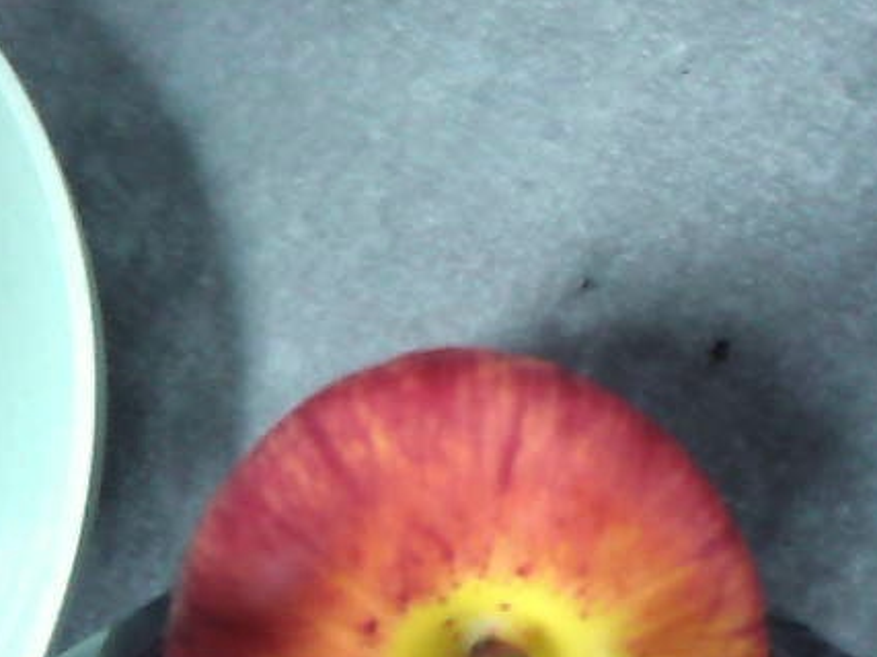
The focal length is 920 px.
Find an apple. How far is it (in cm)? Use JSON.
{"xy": [471, 604], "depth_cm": 8.9}
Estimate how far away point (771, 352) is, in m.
0.151
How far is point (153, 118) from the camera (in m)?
0.174
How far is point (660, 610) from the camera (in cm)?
9.1
